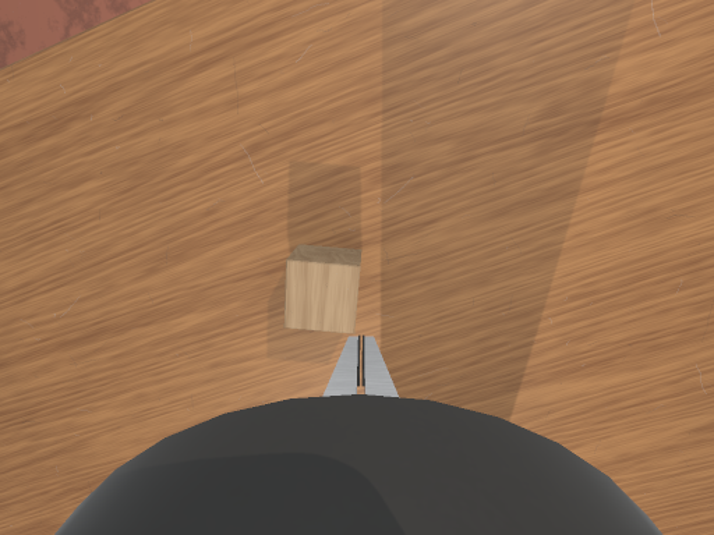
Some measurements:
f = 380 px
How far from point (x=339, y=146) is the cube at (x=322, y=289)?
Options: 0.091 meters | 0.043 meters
0.091 meters
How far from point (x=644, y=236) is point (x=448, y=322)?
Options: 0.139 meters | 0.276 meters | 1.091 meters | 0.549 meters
0.139 meters
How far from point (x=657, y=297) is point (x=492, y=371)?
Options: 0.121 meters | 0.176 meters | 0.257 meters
0.121 meters
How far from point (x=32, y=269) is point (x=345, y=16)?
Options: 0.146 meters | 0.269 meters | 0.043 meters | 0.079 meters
0.269 meters
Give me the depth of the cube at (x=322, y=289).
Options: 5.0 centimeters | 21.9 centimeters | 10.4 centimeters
21.9 centimeters
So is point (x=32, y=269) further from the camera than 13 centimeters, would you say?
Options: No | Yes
Yes
